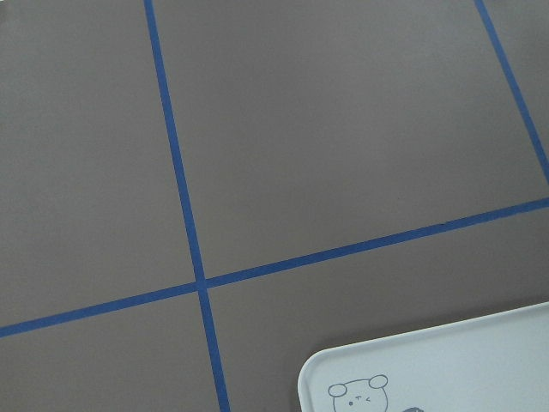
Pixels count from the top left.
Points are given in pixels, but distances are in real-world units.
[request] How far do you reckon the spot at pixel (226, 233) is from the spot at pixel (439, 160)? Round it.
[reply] That's roughly 25cm.
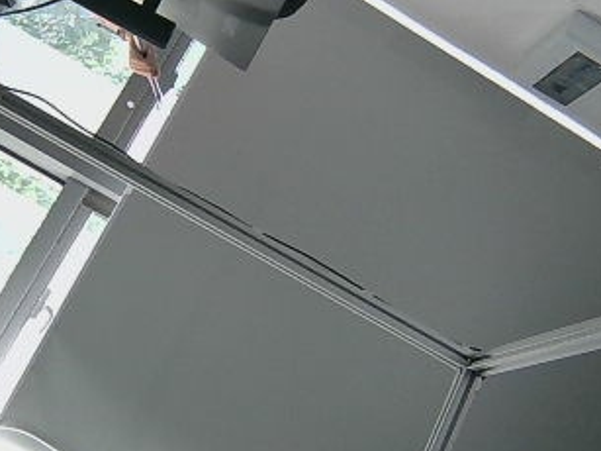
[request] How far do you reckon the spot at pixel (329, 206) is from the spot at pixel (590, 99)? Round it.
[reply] That's roughly 81cm.
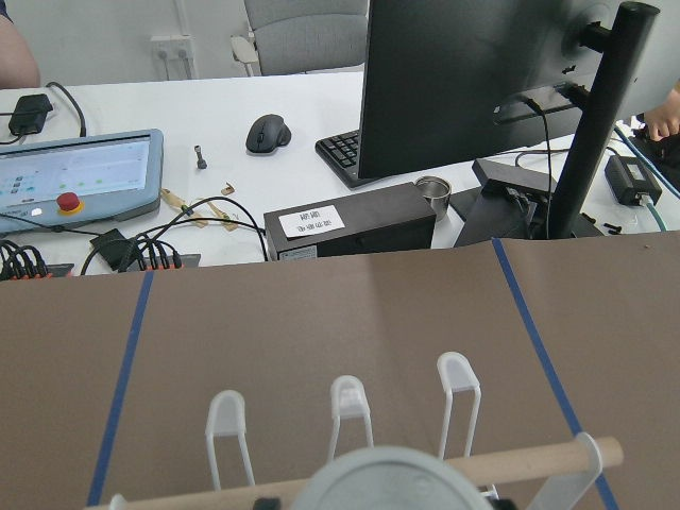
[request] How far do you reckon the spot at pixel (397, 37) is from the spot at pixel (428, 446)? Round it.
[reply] That's roughly 39cm.
